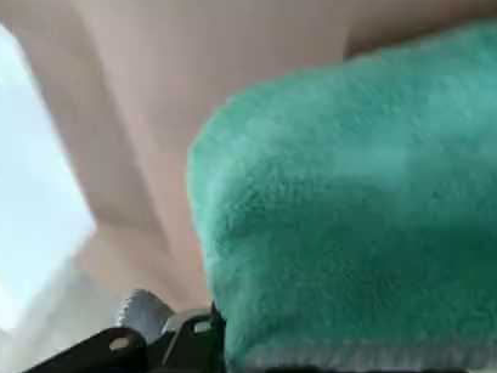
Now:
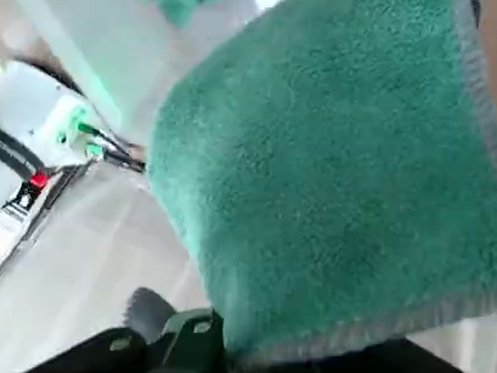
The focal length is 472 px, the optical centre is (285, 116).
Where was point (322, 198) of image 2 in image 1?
moved
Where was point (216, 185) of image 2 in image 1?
moved
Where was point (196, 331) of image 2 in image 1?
on the gripper
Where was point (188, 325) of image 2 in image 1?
on the gripper
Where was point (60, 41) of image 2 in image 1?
out of view
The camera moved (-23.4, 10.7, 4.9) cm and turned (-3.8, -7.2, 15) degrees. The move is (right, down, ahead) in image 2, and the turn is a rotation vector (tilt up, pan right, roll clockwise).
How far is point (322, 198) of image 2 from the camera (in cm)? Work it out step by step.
Match in image 1: it moved, so can't triangulate
Depth ≈ 10.5 cm
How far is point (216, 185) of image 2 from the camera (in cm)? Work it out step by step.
Match in image 1: it moved, so can't triangulate
Depth ≈ 11.7 cm
